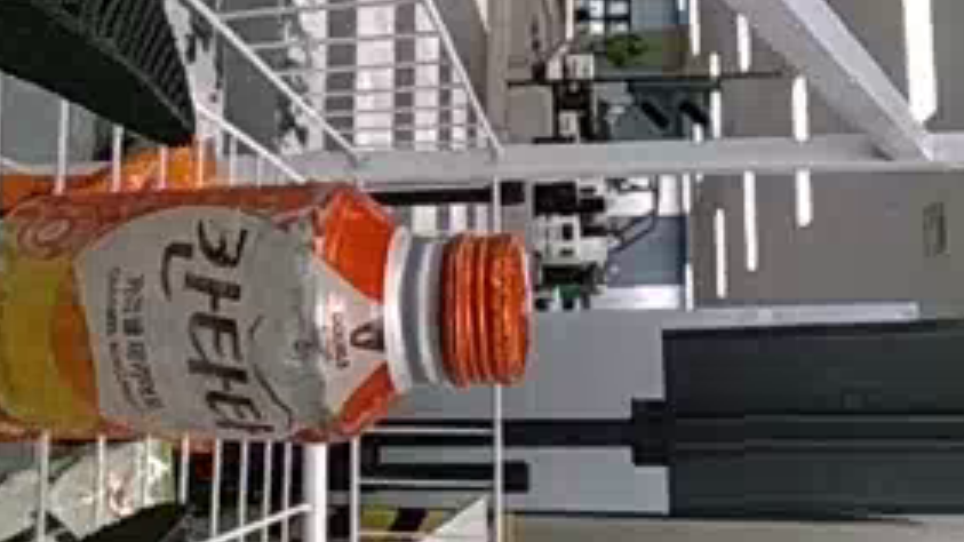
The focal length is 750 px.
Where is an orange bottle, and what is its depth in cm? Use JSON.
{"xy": [217, 313], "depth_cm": 16.2}
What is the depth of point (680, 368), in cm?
132.6
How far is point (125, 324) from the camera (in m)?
0.165
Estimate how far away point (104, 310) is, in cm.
16.6
